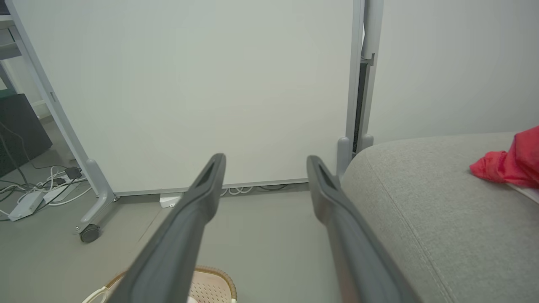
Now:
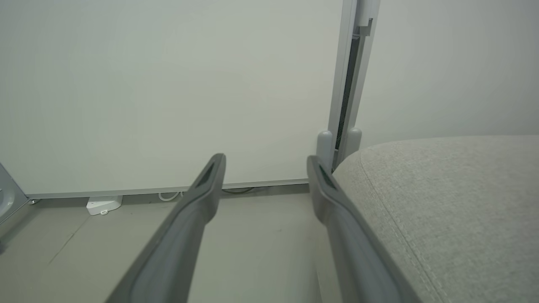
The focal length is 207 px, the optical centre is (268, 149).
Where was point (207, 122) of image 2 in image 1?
[253, 133]
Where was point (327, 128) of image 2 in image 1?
[345, 135]
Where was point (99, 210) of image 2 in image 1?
[168, 203]
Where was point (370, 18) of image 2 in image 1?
[373, 53]
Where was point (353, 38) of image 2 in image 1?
[362, 63]
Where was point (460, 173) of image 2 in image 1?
[423, 156]
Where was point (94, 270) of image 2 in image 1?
hidden
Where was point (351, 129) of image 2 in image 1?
[364, 135]
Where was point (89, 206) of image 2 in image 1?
[161, 200]
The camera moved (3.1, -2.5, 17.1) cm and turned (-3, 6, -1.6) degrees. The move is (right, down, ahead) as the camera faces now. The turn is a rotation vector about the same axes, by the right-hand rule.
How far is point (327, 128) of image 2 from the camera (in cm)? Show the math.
Match in image 1: (345, 135)
Lens distortion: small
With the camera's turn undone = (345, 135) rotated by (3, -6, 1.6) degrees = (322, 126)
Disparity in x = 322 − 327 = -5 px, too small to triangulate
Depth by eye ≈ 55.3 cm
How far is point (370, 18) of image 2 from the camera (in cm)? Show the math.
Match in image 1: (373, 53)
Lens distortion: small
With the camera's turn undone = (373, 53) rotated by (3, -6, 1.6) degrees = (352, 47)
Disparity in y = 47 − 18 = 29 px
Pixels from centre = 47 − 149 = -102 px
Depth = (focal length × move down − pixels from centre × move ahead) / disparity = (207 × (-2.5) − (-102) × 17.1) / 29 = (-517.5 − (-1744.2)) / 29 = 1226.7 / 29 = 42.3 cm
